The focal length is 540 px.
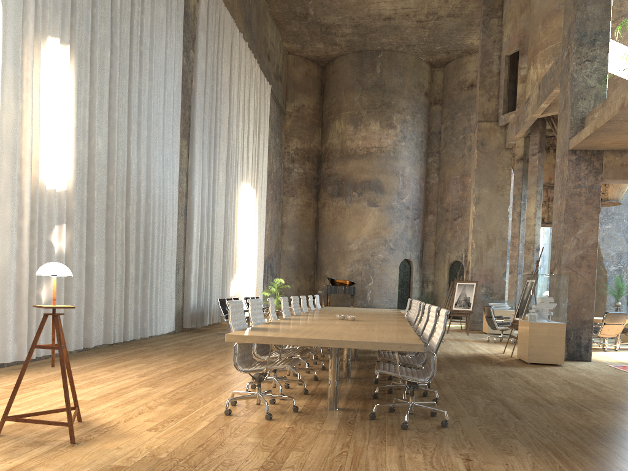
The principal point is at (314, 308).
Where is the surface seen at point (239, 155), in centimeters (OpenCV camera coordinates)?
(-227, -466, 1643)

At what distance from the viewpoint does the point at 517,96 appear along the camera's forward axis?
625 inches

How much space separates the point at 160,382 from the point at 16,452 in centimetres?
268

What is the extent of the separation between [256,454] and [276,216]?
20048 millimetres

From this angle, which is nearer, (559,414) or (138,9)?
(559,414)

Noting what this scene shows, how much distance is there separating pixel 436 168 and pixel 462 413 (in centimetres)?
2166

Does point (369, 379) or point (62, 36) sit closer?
point (369, 379)

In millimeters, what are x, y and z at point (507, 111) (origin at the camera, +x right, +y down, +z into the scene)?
(6342, -6440, 17666)

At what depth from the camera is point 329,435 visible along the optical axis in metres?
4.28

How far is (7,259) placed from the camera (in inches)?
260

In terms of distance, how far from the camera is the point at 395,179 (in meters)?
23.7

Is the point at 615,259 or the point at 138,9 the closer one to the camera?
the point at 138,9

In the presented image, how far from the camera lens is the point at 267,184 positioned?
21.2 meters

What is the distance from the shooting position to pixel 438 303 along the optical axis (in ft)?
81.4

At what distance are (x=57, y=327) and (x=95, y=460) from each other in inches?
42.8

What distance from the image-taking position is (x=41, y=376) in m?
6.37

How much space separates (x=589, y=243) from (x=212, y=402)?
7.83 metres

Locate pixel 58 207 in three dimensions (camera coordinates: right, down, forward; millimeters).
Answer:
(-3606, -1423, 7608)

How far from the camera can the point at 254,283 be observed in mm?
18974

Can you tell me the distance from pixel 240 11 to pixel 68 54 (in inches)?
418

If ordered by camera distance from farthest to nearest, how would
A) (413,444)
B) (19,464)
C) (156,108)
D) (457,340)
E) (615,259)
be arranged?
(615,259) > (457,340) > (156,108) > (413,444) > (19,464)

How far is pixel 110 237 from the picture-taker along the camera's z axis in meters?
9.01

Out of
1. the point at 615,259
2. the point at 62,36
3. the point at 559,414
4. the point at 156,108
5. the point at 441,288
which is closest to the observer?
the point at 559,414
